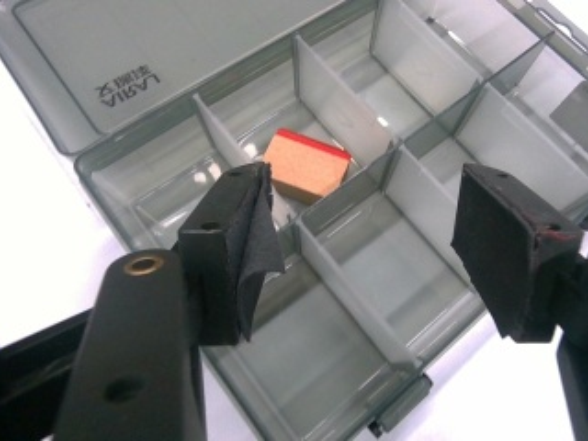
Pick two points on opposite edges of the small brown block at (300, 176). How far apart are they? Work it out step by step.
Physical size ≈ 2.6 cm
Opposite edges: (293, 198), (314, 140)
Size in the image = √((314 − 293)² + (198 − 140)²) = 62 px
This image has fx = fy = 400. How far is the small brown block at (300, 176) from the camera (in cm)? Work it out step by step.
Distance = focal length × physical size / size in the image = 400 × 2.6 / 62 = 16.8 cm
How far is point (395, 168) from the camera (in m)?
0.162
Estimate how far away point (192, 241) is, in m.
0.075
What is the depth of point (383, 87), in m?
0.207
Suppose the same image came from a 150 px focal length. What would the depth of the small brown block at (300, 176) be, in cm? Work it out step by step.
Distance = focal length × physical size / size in the image = 150 × 2.6 / 62 = 6.3 cm
